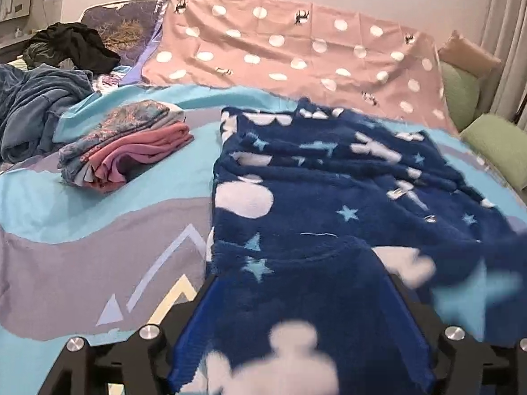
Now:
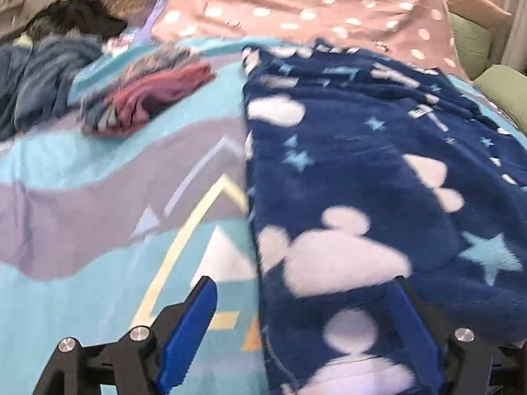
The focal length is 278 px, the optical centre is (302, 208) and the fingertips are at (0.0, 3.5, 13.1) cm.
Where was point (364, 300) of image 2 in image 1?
out of view
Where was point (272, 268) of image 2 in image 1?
out of view
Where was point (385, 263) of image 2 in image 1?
[326, 392]
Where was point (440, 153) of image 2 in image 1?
[415, 240]
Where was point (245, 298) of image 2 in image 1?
out of view
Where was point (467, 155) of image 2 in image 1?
[445, 239]
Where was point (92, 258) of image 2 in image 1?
[62, 330]
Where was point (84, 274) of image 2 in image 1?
[54, 344]
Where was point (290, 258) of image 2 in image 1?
[229, 390]
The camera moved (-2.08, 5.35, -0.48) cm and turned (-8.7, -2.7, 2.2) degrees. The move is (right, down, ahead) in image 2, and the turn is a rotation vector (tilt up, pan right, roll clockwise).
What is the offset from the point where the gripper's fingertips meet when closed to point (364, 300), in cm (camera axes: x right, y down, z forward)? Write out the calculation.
Match in image 1: out of view, so can't triangulate
Depth ≈ 13.4 cm
Right of the camera ≈ 3.2 cm
Down from the camera ≈ 4.7 cm
From the fingertips = (right, down, depth) - fingertips = (3.2, 4.7, 13.4) - (0.0, 3.5, 13.1) = (3.2, 1.2, 0.3) cm
Is that point where the fingertips would close? maybe
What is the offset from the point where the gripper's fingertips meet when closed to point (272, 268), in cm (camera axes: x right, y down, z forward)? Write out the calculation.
Match in image 1: out of view, so can't triangulate
Depth ≈ 14.8 cm
Right of the camera = (x - centre x) · depth / focal length = (272 - 302) · 14.8 / 278 = -1.6 cm
Down from the camera = (y - centre y) · depth / focal length = (268 - 208) · 14.8 / 278 = 3.2 cm
From the fingertips = (right, down, depth) - fingertips = (-1.6, 3.2, 14.8) - (0.0, 3.5, 13.1) = (-1.6, -0.3, 1.7) cm
Is that point where the fingertips would close? no
